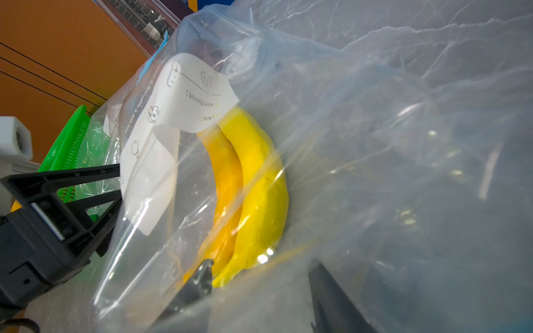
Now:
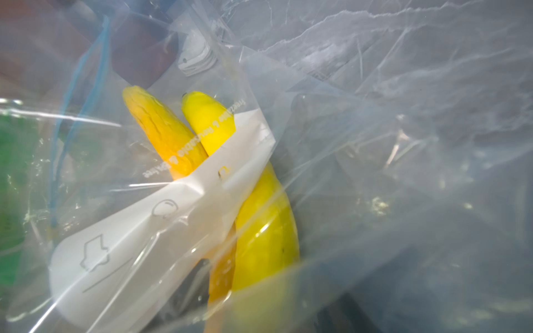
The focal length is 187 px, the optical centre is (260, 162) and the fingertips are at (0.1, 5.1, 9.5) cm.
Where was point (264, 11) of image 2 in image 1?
[306, 27]
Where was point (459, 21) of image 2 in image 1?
[505, 36]
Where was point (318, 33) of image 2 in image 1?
[361, 47]
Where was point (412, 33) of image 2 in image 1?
[456, 47]
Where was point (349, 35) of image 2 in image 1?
[392, 49]
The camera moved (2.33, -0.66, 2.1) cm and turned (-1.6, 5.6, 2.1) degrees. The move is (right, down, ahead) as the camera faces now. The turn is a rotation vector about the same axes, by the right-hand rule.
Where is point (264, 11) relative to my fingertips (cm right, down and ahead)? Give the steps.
Same point in image 1: (306, 27)
Lens distortion: small
Corrected for the turn = (306, 27) rotated by (1.6, -5.6, -2.1) degrees = (283, 20)
Parallax in x = 283 − 264 = 19 px
Pixels from centre = 283 − 260 = 23 px
Depth = (focal length × move right − pixels from centre × move ahead) ÷ parallax = (187 × 2.33 − 23 × 2.1) ÷ 19 = (435.71 − 48.3) ÷ 19 = 387.41 ÷ 19 = 20.4 cm
Right of the camera ≈ 0.4 cm
Down from the camera ≈ -15.4 cm
From the fingertips = (right, down, depth) − fingertips = (0.4, -15.4, 20.4) − (0.1, 5.1, 9.5) = (0.3, -20.5, 10.9) cm
Is that point where the fingertips would close? no
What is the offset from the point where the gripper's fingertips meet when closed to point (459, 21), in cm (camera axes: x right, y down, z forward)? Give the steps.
Same point in image 1: (505, 36)
Lens distortion: small
Corrected for the turn = (505, 36) rotated by (1.6, -5.6, -2.1) degrees = (460, 35)
Parallax in y = 35 − 21 = 14 px
Pixels from centre = 35 − 162 = -127 px
Depth = (focal length × move down − pixels from centre × move ahead) ÷ parallax = (187 × (-0.66) − (-127) × 2.1) ÷ 14 = (-123.42 − (-266.7)) ÷ 14 = 143.28 ÷ 14 = 10.2 cm
Right of the camera ≈ 10.9 cm
Down from the camera ≈ -7.2 cm
From the fingertips = (right, down, depth) − fingertips = (10.9, -7.2, 10.2) − (0.1, 5.1, 9.5) = (10.8, -12.3, 0.7) cm
Is that point where the fingertips would close? no
